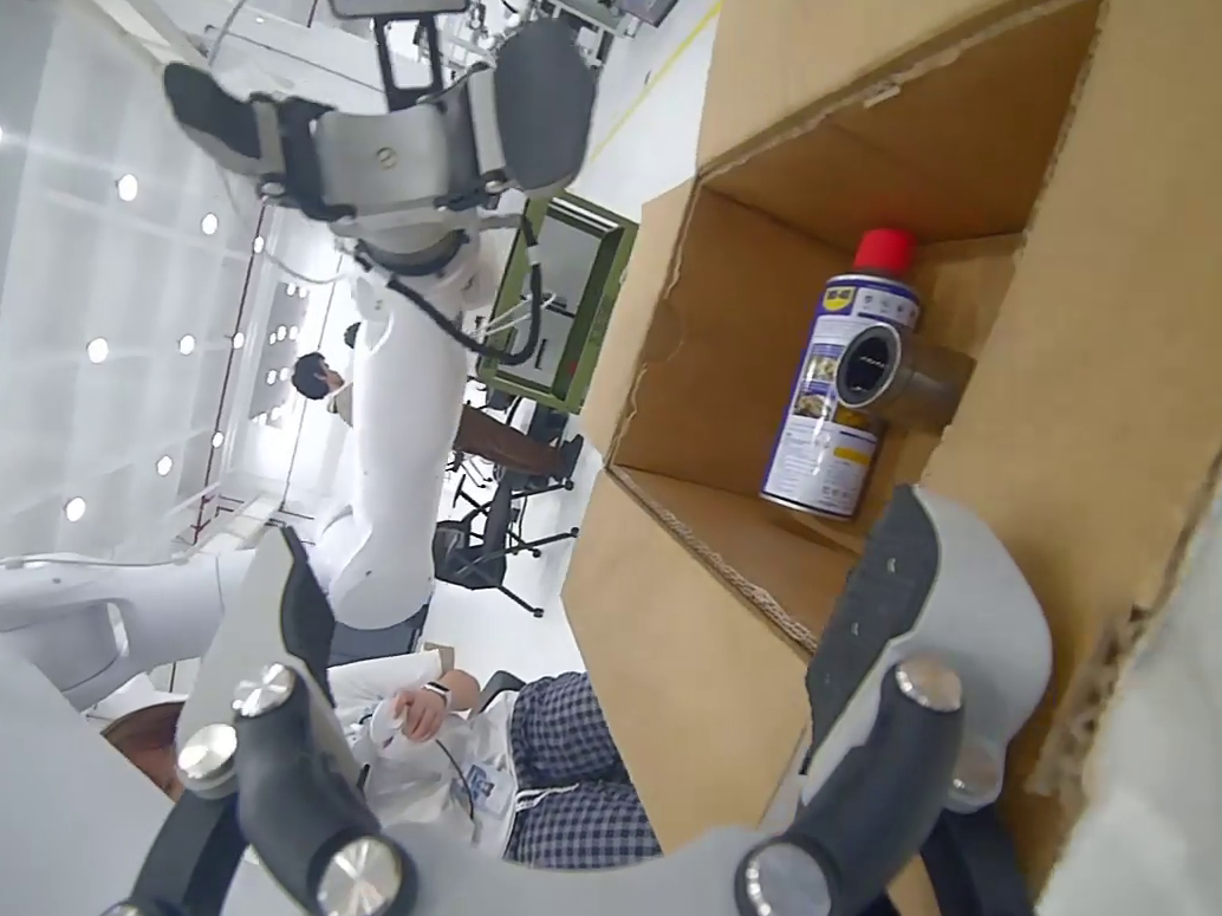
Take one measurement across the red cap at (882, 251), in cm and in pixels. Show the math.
Physical size ≈ 3.9 cm
Endpoints: (857, 248), (913, 256)
Size in pixels = √((913 − 857)² + (256 − 248)²) = 57 px
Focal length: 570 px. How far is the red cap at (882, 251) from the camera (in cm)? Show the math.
Distance = focal length × physical size ÷ size in pixels = 570 × 3.9 ÷ 57 = 39.0 cm
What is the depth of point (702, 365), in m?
0.459
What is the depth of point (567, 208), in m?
1.746
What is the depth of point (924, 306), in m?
0.379
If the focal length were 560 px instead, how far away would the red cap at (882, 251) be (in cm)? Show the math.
Distance = focal length × physical size ÷ size in pixels = 560 × 3.9 ÷ 57 = 38.3 cm
